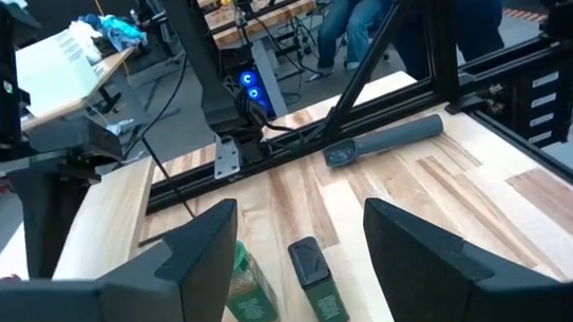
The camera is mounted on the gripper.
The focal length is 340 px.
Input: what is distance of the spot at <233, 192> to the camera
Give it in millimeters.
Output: About 627 mm.
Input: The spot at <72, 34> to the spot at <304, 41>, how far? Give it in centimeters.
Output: About 213.4 cm.
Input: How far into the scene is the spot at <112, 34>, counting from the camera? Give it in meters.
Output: About 3.300 m.
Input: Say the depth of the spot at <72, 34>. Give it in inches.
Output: About 87.9 in.
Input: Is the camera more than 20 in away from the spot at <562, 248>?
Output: No.
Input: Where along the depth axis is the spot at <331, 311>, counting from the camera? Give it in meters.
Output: About 0.347 m.
